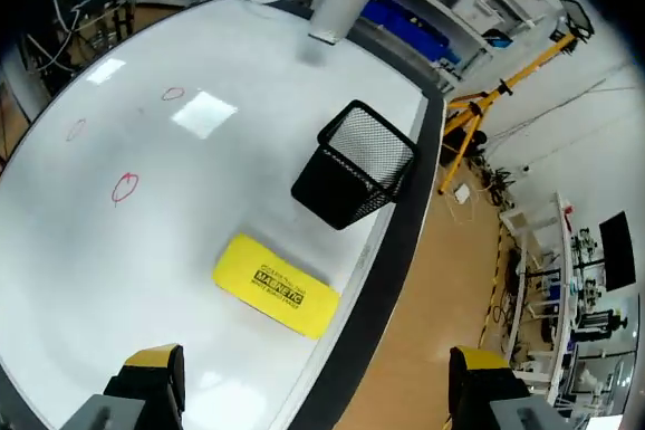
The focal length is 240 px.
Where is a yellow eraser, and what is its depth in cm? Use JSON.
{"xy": [250, 271], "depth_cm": 18.9}
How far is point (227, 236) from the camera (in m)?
0.212
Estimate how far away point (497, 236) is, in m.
1.741
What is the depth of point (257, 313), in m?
0.208
